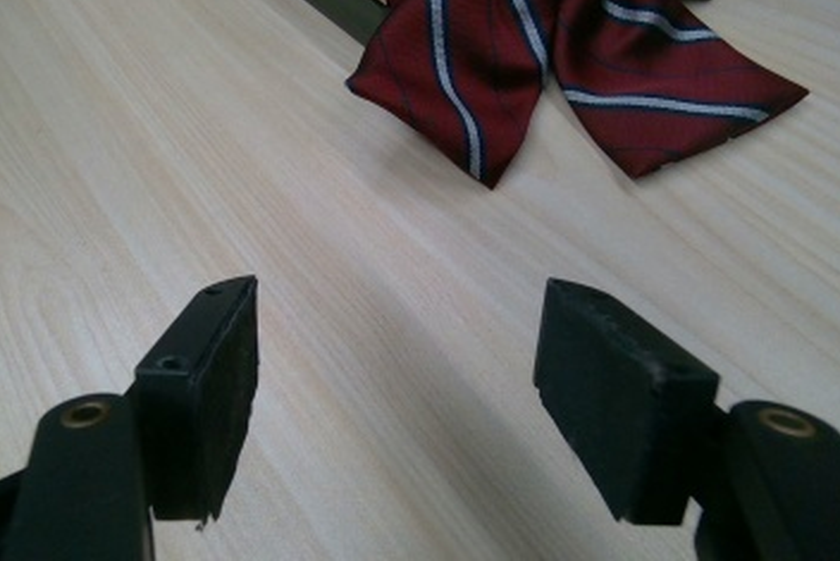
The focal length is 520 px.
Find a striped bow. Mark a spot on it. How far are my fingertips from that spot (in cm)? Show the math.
Where the fingertips would meet: pixel (388, 314), depth ≈ 11.2 cm
Striped bow: pixel (666, 91), depth ≈ 17.5 cm
Forward = object depth - fingertip depth = 17.5 - 11.2 = 6.3 cm
Right of the fingertips ≈ 10.0 cm
Down from the fingertips ≈ -7.1 cm
Straight-line distance = √(forward² + right² + down²) = √(6.3² + 10.0² + (-7.1)²) = 13.8 cm
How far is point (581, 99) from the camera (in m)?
0.180
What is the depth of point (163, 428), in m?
0.069
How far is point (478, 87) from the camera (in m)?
0.178
